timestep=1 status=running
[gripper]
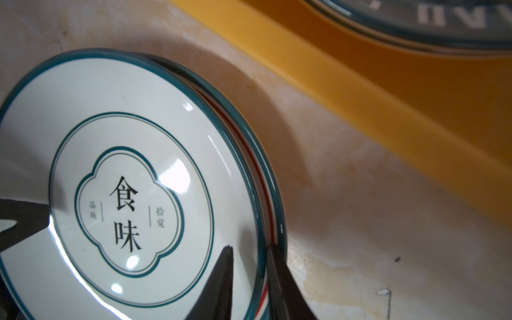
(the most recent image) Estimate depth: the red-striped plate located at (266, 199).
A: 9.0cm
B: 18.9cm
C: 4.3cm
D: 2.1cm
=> A
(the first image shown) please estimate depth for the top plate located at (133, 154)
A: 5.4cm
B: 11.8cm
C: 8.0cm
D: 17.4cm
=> B
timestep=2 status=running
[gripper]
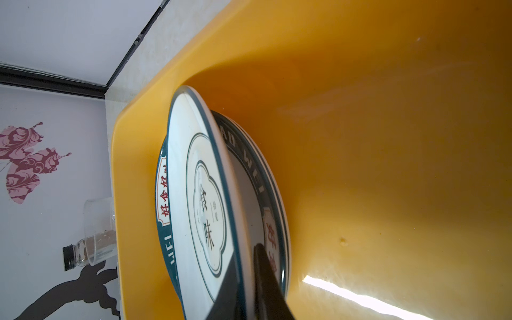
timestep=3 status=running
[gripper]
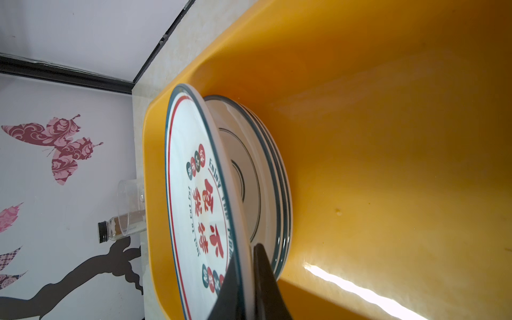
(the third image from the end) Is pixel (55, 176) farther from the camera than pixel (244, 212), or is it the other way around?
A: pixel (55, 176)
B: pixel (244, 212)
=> A
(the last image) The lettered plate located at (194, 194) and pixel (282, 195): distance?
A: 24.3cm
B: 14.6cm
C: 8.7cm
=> C
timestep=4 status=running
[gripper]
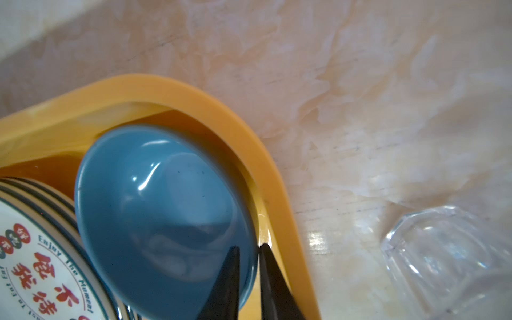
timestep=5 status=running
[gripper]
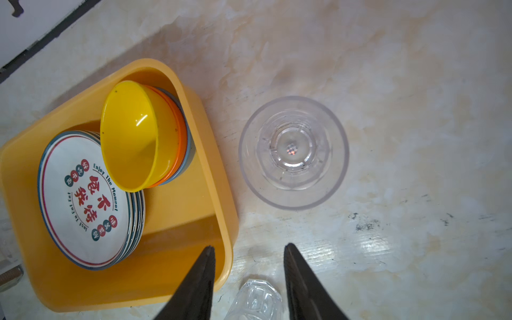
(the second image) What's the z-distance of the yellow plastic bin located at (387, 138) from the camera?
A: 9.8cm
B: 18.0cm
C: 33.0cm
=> A
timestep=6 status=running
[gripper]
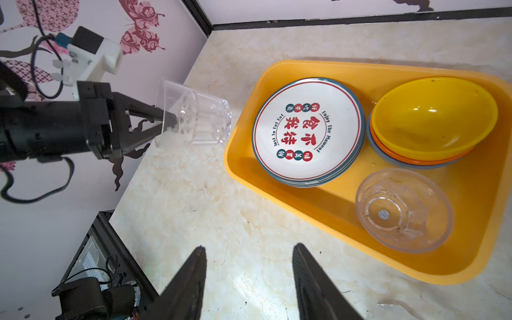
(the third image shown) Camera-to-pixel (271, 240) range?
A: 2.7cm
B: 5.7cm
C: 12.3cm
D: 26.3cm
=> C
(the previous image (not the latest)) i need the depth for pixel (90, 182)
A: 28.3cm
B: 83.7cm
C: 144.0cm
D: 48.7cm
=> A
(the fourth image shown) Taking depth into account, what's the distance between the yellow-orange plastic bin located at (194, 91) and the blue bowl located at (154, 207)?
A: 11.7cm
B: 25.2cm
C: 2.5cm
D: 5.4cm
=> A
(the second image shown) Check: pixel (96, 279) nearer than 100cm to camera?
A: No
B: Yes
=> B
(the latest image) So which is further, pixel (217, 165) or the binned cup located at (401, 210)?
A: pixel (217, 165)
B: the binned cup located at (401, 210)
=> A
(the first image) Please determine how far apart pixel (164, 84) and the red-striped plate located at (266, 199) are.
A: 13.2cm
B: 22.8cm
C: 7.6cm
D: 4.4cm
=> C
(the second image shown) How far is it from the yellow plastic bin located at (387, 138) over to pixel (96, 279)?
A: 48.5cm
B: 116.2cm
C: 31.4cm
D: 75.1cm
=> D
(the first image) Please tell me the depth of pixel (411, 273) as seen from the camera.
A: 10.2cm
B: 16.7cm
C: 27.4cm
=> A
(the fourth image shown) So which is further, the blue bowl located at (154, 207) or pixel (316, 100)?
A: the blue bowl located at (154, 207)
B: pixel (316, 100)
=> A
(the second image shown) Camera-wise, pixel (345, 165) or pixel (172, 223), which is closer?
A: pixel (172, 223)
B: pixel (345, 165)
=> B
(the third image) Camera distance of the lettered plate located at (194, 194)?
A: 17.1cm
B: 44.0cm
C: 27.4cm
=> A
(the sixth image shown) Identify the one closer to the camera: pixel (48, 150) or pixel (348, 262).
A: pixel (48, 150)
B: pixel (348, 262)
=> A
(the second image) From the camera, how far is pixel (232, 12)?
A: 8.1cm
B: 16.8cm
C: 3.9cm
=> A
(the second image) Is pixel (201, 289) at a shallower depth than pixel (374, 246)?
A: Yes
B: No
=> B
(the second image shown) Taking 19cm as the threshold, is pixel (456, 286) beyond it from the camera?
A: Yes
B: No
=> B
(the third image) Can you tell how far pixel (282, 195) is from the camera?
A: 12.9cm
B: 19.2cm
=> A
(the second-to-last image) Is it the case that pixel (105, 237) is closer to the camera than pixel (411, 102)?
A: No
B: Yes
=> A
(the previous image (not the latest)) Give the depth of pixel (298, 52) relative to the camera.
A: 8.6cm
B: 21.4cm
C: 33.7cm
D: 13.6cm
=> B
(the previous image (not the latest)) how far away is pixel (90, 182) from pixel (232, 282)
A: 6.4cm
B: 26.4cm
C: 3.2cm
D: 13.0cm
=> B
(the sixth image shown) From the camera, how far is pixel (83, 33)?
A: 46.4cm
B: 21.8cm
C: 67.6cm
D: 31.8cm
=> B
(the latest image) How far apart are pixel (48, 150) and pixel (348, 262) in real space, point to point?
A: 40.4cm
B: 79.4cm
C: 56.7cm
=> A
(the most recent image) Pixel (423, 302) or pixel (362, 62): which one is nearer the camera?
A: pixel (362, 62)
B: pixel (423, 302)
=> B
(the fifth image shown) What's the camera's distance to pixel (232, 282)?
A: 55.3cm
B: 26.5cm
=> B
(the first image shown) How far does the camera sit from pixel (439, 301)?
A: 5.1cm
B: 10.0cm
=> B
